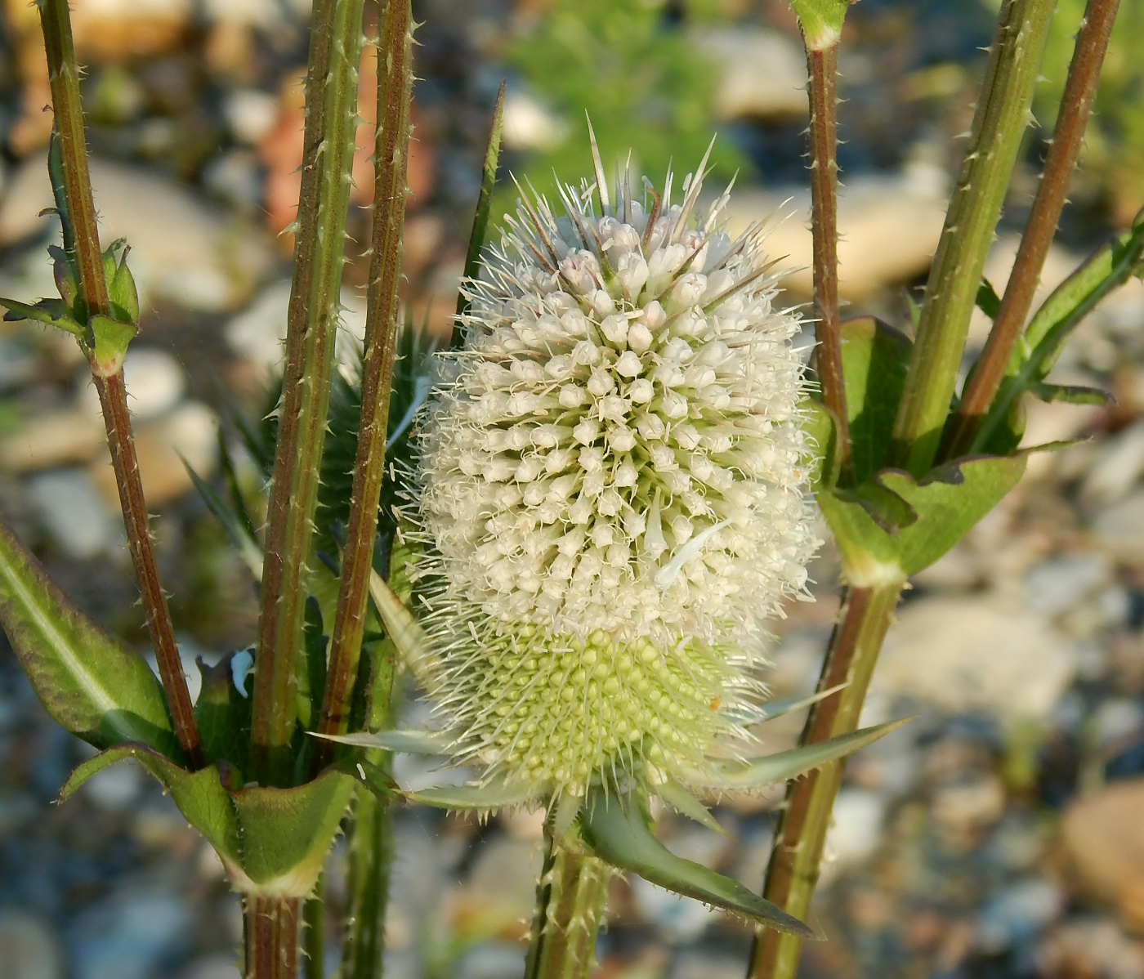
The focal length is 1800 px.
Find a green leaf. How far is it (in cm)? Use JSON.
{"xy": [248, 818], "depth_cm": 18.8}
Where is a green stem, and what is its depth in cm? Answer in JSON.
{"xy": [827, 231], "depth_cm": 19.0}
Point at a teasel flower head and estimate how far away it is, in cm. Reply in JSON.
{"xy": [609, 489], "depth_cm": 18.3}
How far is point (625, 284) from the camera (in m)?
0.183
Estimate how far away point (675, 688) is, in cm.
20.0
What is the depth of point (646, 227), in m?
0.189
